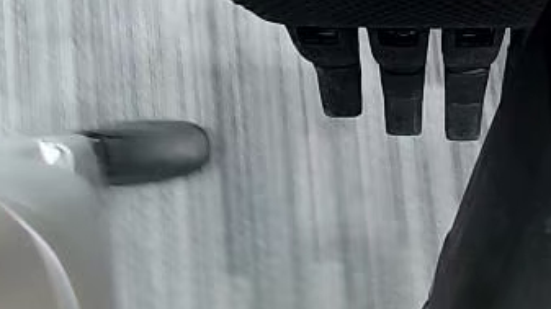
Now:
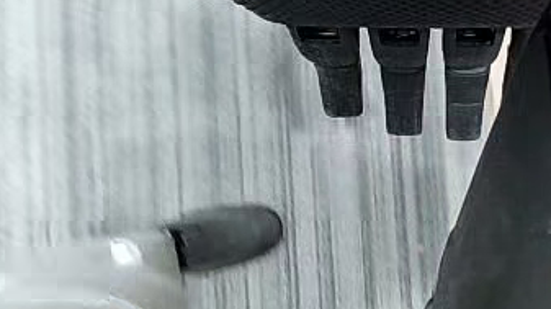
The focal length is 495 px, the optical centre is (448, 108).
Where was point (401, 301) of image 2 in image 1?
hidden
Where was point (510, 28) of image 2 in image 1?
on the gripper
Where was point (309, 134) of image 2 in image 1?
hidden
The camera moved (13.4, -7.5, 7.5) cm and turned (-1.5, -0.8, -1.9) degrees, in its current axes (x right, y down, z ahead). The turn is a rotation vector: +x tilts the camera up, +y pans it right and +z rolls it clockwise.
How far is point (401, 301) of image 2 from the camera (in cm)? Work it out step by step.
In image 1: hidden, so can't triangulate
Depth ≈ 62.8 cm
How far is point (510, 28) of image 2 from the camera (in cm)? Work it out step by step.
In image 1: it moves with the camera, so can't triangulate
Depth ≈ 9.1 cm
